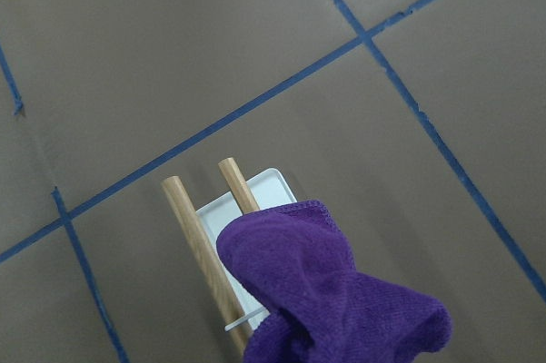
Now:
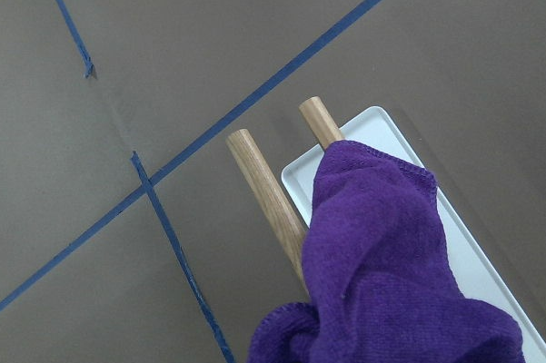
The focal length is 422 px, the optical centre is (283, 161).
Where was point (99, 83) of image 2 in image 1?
[27, 121]
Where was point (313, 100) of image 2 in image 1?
[229, 159]
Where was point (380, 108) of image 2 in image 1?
[276, 170]
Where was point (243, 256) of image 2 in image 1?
[153, 284]
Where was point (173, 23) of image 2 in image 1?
[109, 79]
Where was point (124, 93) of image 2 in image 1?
[52, 134]
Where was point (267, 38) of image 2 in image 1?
[192, 105]
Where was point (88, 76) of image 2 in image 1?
[16, 114]
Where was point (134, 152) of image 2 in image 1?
[55, 188]
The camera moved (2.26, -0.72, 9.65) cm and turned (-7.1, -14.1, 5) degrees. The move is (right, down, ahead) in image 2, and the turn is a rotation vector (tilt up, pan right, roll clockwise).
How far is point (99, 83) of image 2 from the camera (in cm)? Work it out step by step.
Same point in image 1: (27, 121)
Lens distortion: small
With the camera's turn undone = (27, 121) rotated by (7.1, 14.1, -5) degrees = (146, 91)
Shift in x = 146 − 99 = 47 px
Pixels from centre = 146 − 283 = -137 px
Depth = (focal length × move right − pixels from centre × move ahead) ÷ shift = (422 × 2.26 − (-137) × 9.65) ÷ 47 = (953.72 − (-1322.05)) ÷ 47 = 2275.77 ÷ 47 = 48.4 cm
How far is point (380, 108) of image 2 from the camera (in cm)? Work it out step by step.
Same point in image 1: (276, 170)
Lens distortion: small
With the camera's turn undone = (276, 170) rotated by (7.1, 14.1, -5) degrees = (380, 113)
Shift in y = 113 − 108 = 5 px, too small to triangulate
Estimated depth ≈ 34.3 cm
